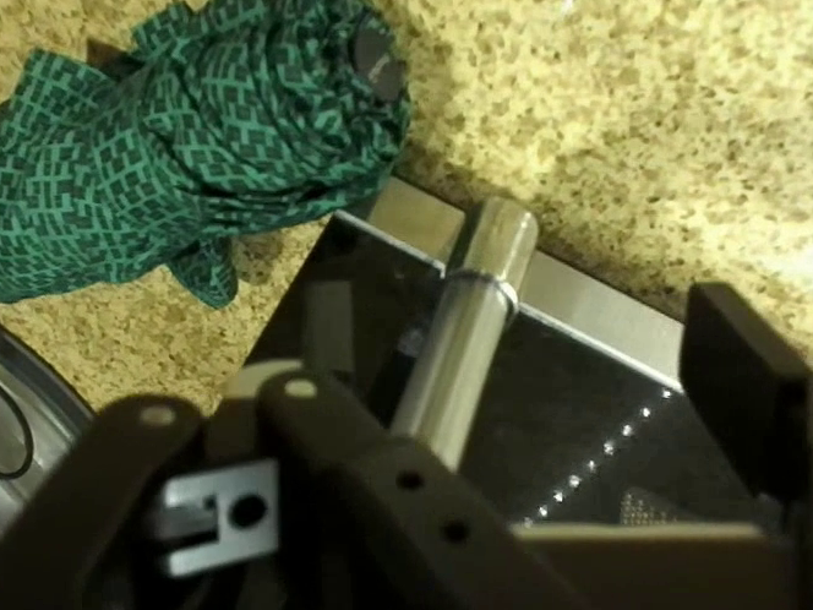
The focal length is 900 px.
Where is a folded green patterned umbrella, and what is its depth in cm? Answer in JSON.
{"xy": [147, 164], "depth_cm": 25.9}
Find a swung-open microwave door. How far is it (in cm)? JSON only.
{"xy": [588, 423], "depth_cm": 25.9}
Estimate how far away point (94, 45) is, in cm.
31.3
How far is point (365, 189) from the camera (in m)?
0.257
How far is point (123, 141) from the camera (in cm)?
26.3
